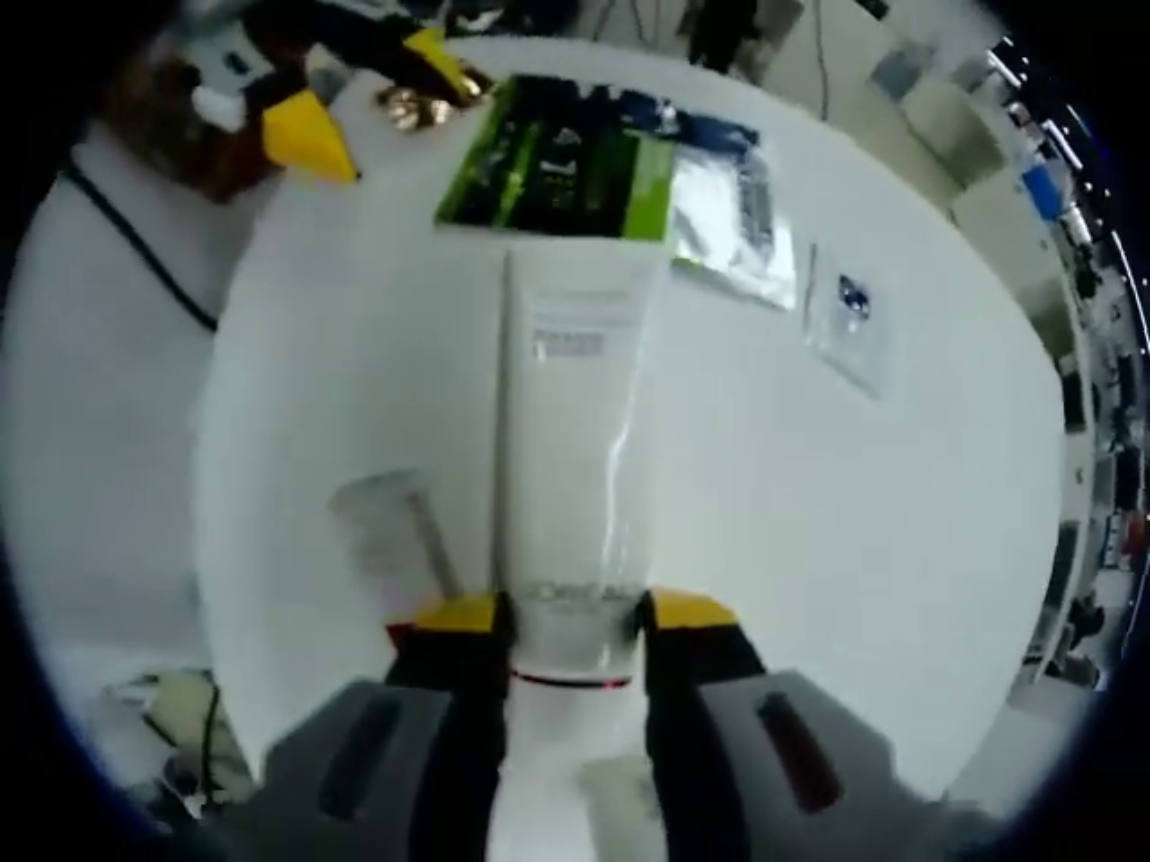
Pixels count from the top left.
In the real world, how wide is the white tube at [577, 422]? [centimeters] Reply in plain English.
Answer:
That'd be about 4.4 cm.
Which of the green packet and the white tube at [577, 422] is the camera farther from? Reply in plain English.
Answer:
The green packet is further.
